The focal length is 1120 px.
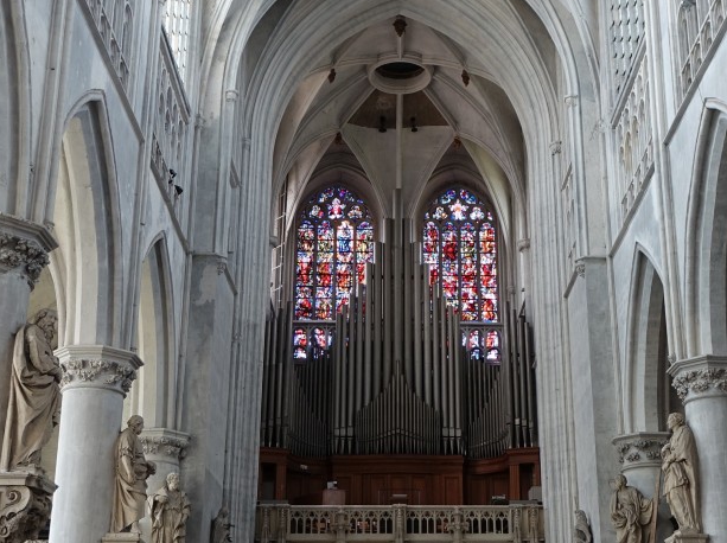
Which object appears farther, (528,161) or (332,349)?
(332,349)

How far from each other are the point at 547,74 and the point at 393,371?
1103 cm

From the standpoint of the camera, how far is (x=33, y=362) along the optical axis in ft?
37.5

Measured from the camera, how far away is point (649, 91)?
19003 millimetres

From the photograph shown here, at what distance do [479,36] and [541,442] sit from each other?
1062 cm

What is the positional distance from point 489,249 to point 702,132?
892 inches

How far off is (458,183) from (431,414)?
9.17 m

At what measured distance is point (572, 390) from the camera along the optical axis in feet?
82.0

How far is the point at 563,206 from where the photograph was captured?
86.5 ft

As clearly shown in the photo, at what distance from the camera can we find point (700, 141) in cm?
1604

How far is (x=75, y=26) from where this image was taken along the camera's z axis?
14248 millimetres

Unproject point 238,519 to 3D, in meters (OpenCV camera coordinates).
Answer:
(-2.80, 5.61, 25.30)

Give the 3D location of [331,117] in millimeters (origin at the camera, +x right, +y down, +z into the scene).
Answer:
(-980, -4787, 35498)

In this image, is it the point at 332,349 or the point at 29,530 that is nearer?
the point at 29,530

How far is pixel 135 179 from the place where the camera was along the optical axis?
17.6m

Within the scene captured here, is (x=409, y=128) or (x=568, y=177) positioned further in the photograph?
(x=409, y=128)

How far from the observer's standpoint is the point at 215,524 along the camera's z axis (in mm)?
21858

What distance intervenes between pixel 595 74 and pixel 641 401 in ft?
25.2

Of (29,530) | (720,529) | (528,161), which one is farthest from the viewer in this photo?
(528,161)

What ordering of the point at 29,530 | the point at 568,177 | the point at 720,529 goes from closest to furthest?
the point at 29,530
the point at 720,529
the point at 568,177

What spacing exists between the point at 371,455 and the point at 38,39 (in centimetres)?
2207

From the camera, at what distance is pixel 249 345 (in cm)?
2705

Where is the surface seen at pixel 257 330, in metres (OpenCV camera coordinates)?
(-2.59, 1.46, 27.81)
